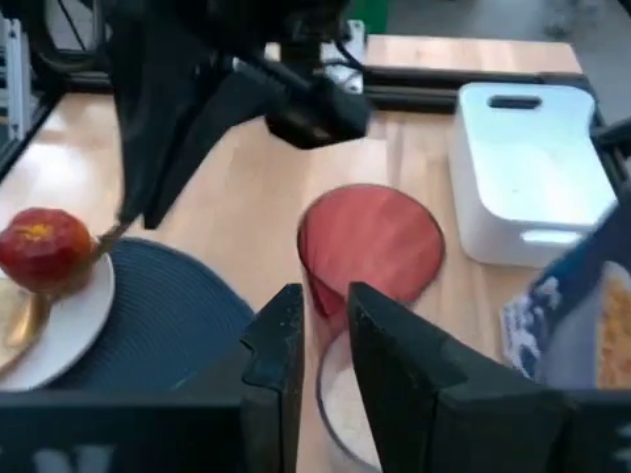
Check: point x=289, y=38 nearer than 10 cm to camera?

no

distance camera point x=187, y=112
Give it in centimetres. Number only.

16.6

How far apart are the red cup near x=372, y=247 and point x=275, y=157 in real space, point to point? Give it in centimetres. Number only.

28.7

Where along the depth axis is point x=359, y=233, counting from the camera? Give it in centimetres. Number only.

29.6

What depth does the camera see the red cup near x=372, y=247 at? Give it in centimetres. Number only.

29.7

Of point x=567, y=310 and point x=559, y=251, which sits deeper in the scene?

point x=559, y=251

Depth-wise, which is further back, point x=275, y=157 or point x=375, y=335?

point x=275, y=157

